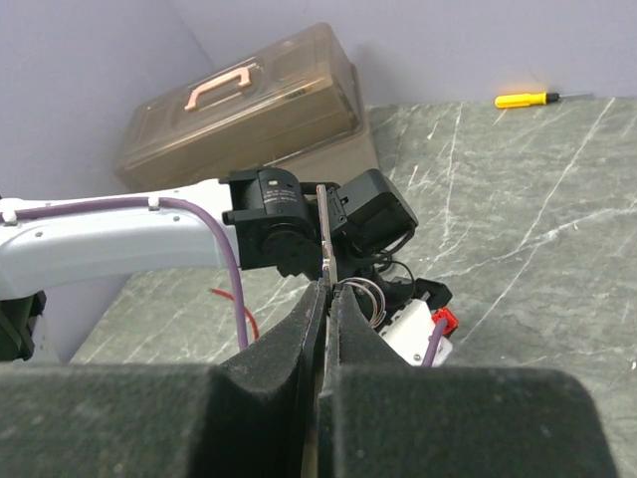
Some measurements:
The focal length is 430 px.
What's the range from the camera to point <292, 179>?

378 mm

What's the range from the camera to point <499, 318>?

517 mm

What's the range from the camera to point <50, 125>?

774 mm

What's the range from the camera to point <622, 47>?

577 mm

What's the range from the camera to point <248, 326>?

680 mm

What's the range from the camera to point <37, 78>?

748 mm

